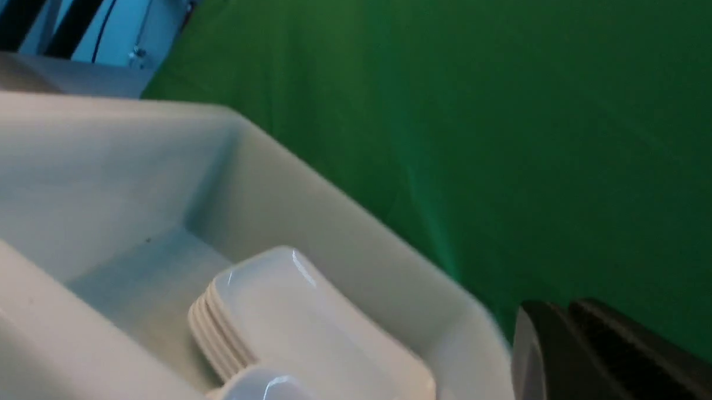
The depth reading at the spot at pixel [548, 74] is 0.58 m.
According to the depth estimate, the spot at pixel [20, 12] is 0.70 m from the camera.
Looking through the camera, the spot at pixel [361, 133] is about 0.63 m away.
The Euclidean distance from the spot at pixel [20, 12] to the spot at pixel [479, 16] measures 0.59 m.
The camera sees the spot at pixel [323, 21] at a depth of 0.61 m.
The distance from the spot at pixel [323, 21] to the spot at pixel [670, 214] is 0.44 m.
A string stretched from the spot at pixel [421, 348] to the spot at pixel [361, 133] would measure 0.26 m.
